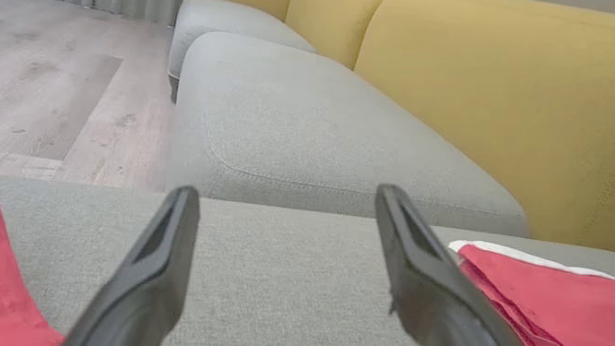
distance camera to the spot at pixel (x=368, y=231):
44.2 centimeters
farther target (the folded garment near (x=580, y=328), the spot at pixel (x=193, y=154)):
The spot at pixel (x=193, y=154)
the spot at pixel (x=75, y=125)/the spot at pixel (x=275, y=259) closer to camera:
The spot at pixel (x=275, y=259)
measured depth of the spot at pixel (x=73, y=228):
30.8 centimeters
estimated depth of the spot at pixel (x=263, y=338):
25.8 centimeters
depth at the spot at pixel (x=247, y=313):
27.3 centimeters
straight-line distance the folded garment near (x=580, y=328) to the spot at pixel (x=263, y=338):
19.2 centimeters
